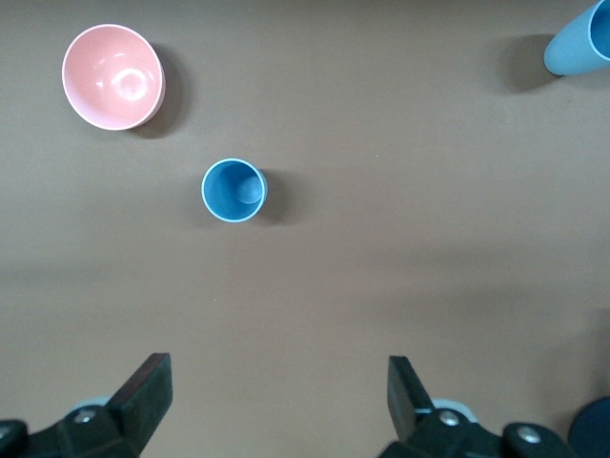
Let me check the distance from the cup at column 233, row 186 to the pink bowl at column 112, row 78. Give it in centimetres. 23.0 centimetres
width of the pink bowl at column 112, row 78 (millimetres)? 130 millimetres
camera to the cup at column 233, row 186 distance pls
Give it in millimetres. 554 millimetres
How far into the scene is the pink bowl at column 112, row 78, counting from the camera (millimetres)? 526 millimetres
